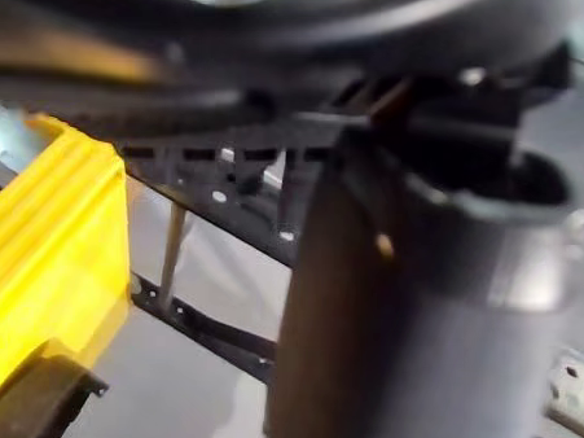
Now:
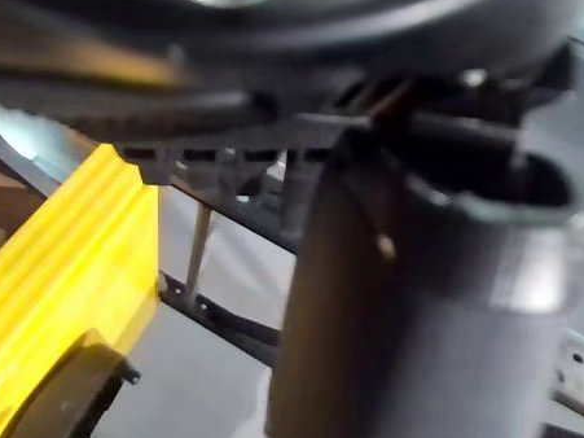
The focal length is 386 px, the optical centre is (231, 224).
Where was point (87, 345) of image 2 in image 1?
[47, 356]
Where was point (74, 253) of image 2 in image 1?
[30, 251]
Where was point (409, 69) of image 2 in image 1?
on the gripper
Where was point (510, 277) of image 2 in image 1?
moved
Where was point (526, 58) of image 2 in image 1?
on the gripper
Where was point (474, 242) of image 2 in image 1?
on the gripper
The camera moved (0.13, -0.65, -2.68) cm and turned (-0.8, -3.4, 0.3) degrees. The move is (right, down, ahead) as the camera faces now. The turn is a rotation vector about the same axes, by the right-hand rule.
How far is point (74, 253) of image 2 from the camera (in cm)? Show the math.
Same point in image 1: (30, 251)
Lens distortion: small
With the camera's turn undone = (30, 251) rotated by (0.8, 3.4, -0.3) degrees = (59, 246)
Parallax in x = 59 - 74 = -15 px
Pixels from centre = 59 - 231 = -172 px
Depth = (focal length * move right - pixels from centre * move ahead) / parallax = (386 * 0.13 - (-172) * (-2.68)) / (-15) = (50.18 - 460.96) / (-15) = -410.78 / (-15) = 27.4 cm
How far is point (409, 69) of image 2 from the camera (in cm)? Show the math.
Same point in image 1: it moves with the camera, so can't triangulate
Depth by eye ~ 5.1 cm
